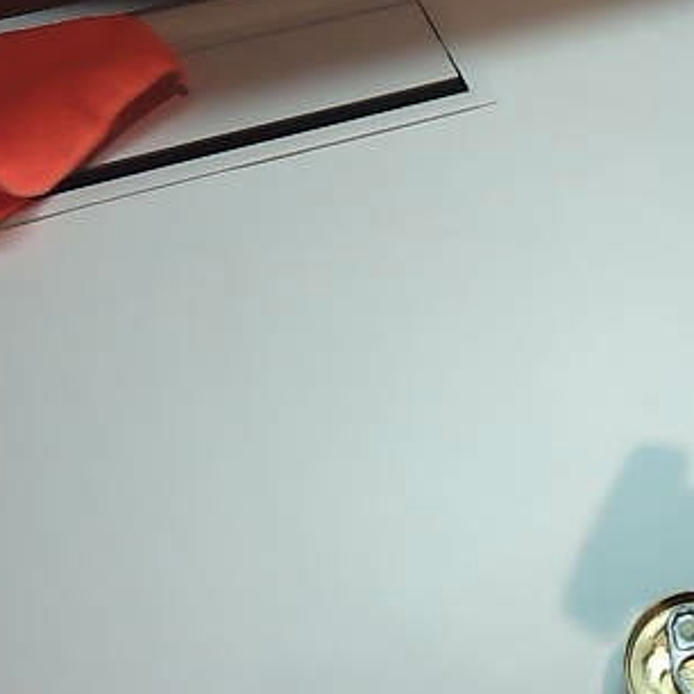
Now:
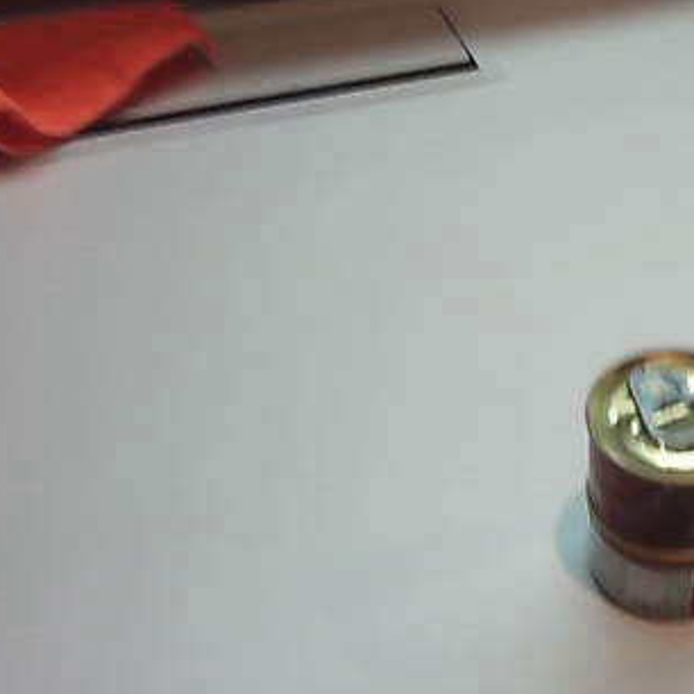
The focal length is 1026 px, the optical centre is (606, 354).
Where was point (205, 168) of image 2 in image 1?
[194, 230]
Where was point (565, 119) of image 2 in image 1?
[563, 156]
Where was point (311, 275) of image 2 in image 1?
[318, 367]
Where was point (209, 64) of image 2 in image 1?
[186, 91]
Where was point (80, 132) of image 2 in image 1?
[57, 187]
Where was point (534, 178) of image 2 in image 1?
[535, 235]
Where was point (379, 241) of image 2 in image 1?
[383, 321]
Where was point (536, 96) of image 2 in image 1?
[531, 125]
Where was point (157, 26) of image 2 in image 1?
[126, 51]
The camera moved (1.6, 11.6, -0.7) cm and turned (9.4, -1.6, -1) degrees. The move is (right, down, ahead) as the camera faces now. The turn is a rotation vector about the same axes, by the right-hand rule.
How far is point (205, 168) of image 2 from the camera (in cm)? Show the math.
In image 1: (194, 230)
Lens distortion: small
Without the rotation = (194, 230) rotated by (-9.4, 1.6, 1) degrees = (230, 393)
Shift in y = 393 - 168 = 225 px
Pixels from centre = 393 - 354 = 39 px
Depth = (focal length * move down - pixels from centre * move ahead) / shift = (1026 * 11.6 - 39 * (-0.7)) / 225 = (11901.6 - (-27.3)) / 225 = 11928.9 / 225 = 53.0 cm
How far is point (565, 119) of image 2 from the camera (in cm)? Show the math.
In image 1: (563, 156)
Lens distortion: small
Without the rotation = (563, 156) rotated by (-9.4, 1.6, 1) degrees = (594, 326)
Shift in y = 326 - 119 = 207 px
Pixels from centre = 326 - 354 = -28 px
Depth = (focal length * move down - pixels from centre * move ahead) / shift = (1026 * 11.6 - (-28) * (-0.7)) / 207 = (11901.6 - 19.6) / 207 = 11882 / 207 = 57.4 cm
